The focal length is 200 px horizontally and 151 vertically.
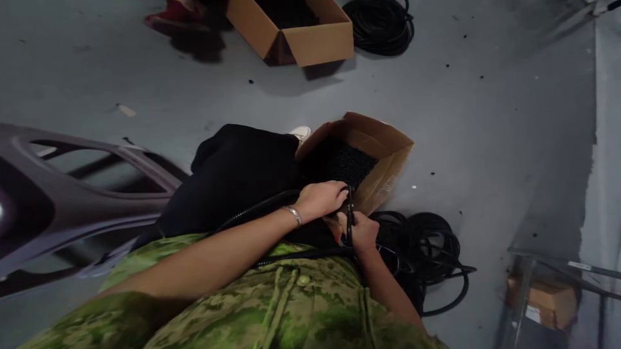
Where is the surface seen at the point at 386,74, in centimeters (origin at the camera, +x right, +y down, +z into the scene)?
(42.3, -74.6, 103.1)

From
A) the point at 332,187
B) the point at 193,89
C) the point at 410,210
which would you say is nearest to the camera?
the point at 332,187

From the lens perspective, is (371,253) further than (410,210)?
No

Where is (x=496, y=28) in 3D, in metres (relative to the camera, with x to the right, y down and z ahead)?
(1.480, -1.559, 1.271)

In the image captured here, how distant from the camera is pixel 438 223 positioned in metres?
0.954

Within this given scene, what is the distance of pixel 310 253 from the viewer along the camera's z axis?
13.82 inches

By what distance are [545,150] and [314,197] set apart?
205.0 centimetres

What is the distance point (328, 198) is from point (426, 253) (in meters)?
0.890

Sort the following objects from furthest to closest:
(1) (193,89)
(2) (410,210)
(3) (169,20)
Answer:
1. (2) (410,210)
2. (1) (193,89)
3. (3) (169,20)

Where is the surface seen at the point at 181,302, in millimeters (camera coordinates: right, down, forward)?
(-118, 162, 237)

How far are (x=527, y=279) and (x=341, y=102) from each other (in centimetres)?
158.1

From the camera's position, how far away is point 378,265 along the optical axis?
385 mm

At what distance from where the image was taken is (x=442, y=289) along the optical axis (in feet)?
2.804

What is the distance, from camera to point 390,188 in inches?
21.60

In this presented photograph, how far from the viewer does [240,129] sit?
40.2cm

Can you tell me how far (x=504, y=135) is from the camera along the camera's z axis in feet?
3.868

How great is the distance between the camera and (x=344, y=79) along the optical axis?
0.991m

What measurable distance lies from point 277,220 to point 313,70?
0.975 metres

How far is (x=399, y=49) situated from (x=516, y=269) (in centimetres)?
184.4

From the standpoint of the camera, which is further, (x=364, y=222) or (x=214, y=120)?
(x=214, y=120)

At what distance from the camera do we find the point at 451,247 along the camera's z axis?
923 mm

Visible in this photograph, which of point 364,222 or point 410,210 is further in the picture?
point 410,210

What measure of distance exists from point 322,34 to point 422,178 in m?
0.962
